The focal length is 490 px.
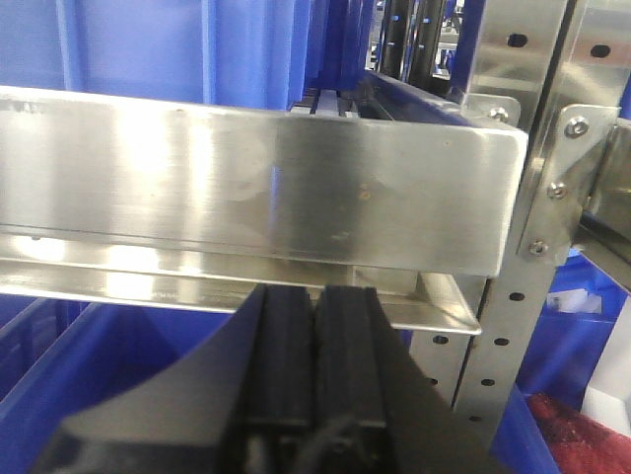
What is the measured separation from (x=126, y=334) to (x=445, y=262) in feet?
2.403

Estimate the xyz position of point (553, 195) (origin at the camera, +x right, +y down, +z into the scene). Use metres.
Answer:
(0.182, -0.015, 0.358)

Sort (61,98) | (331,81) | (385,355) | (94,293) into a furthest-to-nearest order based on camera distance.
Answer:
(331,81), (94,293), (61,98), (385,355)

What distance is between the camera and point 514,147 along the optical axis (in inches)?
8.46

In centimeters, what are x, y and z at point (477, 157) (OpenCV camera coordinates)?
(7.6, -2.6, 21.6)

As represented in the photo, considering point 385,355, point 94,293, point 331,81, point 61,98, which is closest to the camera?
point 385,355

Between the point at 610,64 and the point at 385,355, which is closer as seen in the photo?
the point at 385,355

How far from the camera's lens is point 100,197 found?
0.743ft

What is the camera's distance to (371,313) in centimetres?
10.9

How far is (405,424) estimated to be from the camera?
72 mm

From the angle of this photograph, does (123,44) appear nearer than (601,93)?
Yes

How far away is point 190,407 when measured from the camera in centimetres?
6.9

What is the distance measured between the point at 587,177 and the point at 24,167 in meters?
0.354

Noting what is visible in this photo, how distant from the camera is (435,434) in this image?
0.229ft

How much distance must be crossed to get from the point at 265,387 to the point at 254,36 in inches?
6.87

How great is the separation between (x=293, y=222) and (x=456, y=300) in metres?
0.100

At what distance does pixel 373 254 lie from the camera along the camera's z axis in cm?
23.2

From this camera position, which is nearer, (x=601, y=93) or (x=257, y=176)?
(x=257, y=176)

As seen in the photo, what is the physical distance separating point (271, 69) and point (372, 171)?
0.073m

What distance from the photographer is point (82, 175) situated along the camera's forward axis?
223 millimetres

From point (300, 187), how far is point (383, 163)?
0.127 feet

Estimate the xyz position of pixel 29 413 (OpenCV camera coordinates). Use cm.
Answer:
(-31.5, 22.6, 56.0)

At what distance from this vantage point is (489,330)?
415mm
